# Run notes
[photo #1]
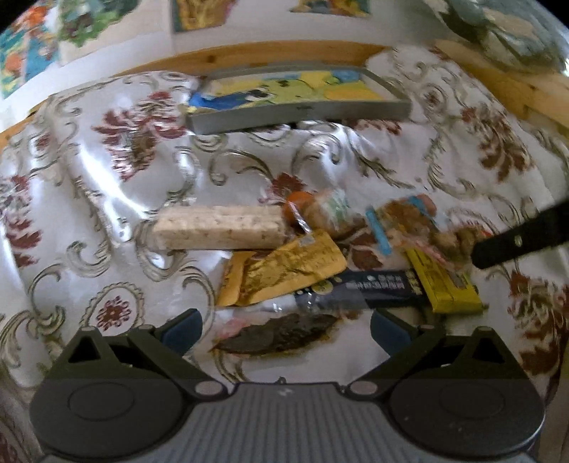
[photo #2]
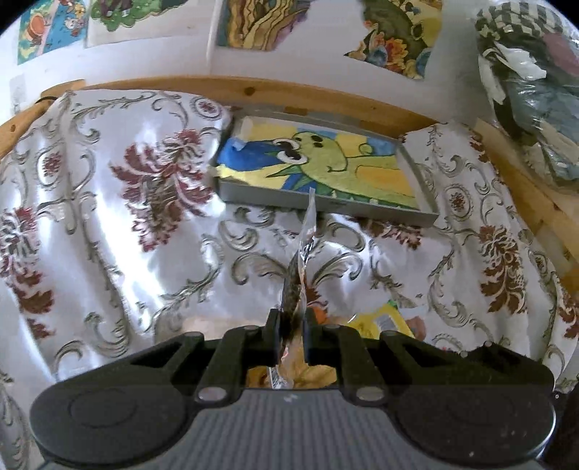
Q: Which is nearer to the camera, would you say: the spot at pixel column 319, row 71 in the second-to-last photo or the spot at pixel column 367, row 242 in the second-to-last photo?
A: spot at pixel column 367, row 242 in the second-to-last photo
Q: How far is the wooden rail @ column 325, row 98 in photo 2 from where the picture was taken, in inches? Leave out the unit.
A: 20.1
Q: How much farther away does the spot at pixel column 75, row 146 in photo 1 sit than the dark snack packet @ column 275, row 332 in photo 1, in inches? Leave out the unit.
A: 2.4
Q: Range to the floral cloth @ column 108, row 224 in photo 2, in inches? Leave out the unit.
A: 9.7
